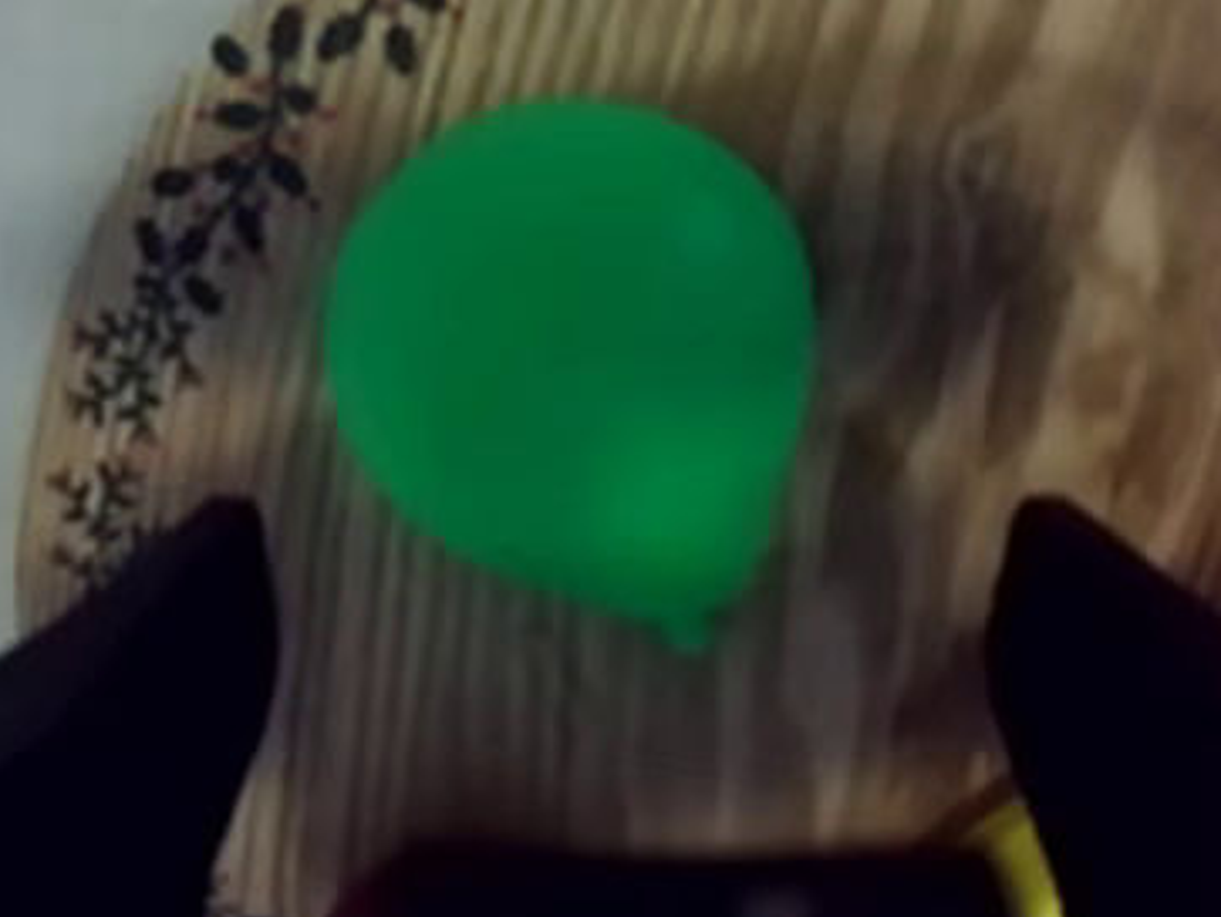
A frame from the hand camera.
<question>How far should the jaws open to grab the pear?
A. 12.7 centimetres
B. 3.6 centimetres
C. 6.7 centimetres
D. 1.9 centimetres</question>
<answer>C.</answer>
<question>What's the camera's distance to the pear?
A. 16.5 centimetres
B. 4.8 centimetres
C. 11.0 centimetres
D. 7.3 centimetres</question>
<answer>A.</answer>
